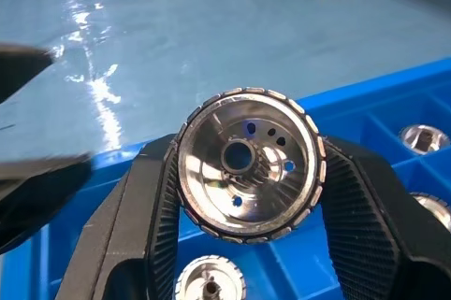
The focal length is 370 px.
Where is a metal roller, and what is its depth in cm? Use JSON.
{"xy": [253, 165], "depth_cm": 9.2}
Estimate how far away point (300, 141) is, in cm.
9.2
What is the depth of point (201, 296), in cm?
18.5
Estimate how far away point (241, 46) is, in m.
0.449
